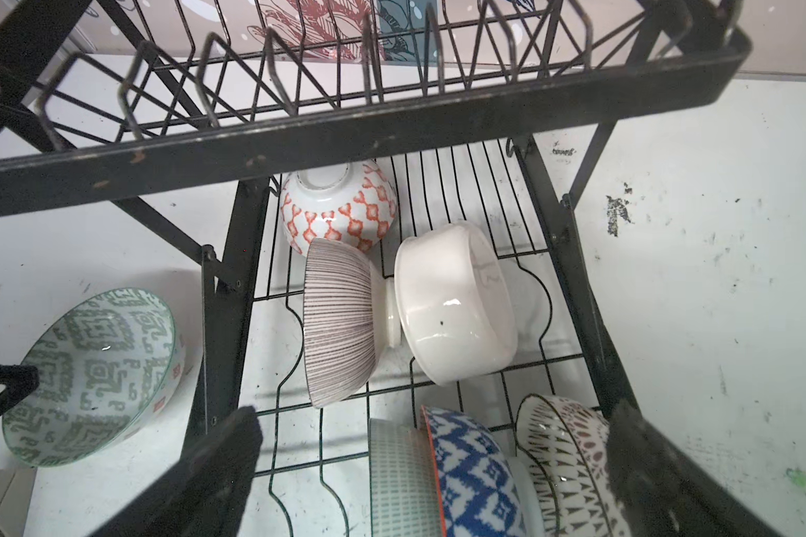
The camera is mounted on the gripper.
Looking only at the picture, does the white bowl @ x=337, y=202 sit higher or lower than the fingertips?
In the picture, the white bowl @ x=337, y=202 appears higher than the fingertips.
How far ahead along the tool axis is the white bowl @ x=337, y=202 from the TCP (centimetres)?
That'd be 22 cm.
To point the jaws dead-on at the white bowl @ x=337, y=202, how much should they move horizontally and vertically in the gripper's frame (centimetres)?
Move the gripper 8 cm left and 4 cm down.
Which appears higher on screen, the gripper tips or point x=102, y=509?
In the photo, the gripper tips appear higher than point x=102, y=509.
